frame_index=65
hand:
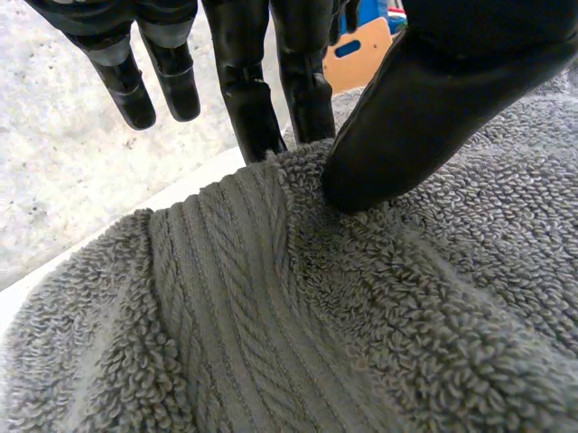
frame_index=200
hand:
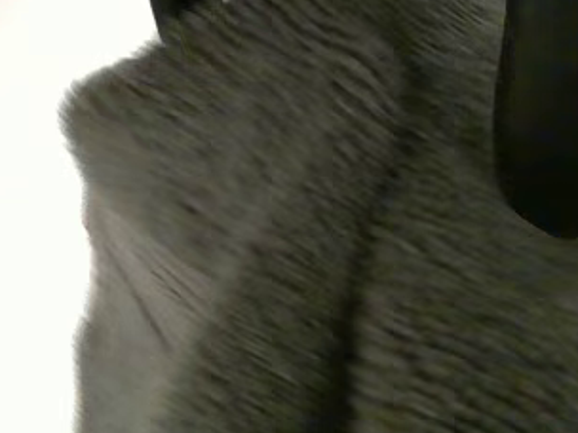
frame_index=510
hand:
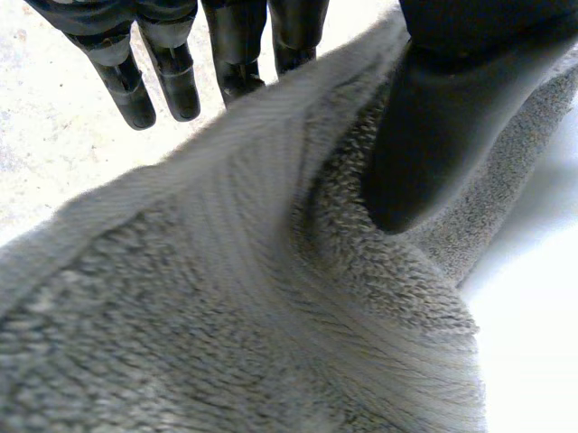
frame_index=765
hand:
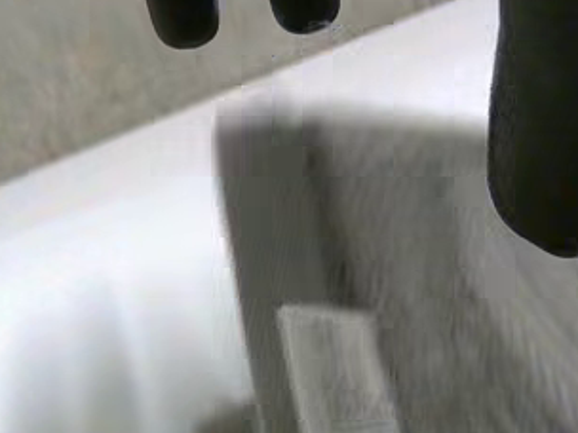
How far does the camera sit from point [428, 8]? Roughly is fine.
63 centimetres
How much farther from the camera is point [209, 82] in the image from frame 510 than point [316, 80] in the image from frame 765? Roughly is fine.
16 centimetres
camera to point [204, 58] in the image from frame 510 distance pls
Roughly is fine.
70 centimetres
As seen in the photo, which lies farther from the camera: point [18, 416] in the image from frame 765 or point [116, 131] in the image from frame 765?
point [116, 131] in the image from frame 765
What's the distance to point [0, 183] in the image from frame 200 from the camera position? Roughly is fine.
41 centimetres
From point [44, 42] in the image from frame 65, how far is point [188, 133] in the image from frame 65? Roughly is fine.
29 centimetres
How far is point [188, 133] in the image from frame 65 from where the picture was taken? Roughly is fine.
78 centimetres
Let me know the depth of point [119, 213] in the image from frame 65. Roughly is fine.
63 centimetres
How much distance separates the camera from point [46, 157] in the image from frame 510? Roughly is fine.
59 centimetres
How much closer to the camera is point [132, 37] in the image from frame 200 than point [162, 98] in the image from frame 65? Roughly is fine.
31 centimetres
